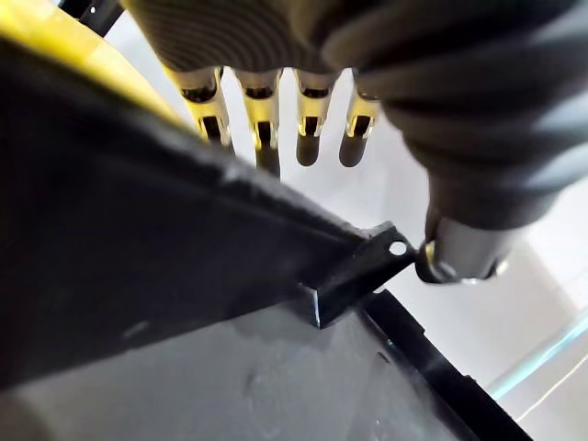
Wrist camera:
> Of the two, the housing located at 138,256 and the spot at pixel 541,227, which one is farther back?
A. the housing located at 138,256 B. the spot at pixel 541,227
B.
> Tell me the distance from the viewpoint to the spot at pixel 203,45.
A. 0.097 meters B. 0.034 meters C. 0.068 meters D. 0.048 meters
C.
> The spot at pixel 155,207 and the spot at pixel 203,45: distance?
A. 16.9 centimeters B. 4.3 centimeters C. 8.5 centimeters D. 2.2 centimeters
B.
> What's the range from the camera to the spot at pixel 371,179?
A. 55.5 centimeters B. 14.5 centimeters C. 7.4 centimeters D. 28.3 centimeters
A.
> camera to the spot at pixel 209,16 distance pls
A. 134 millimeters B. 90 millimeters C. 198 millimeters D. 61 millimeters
D.
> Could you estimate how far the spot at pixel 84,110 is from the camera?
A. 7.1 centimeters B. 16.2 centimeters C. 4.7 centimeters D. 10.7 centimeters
A.
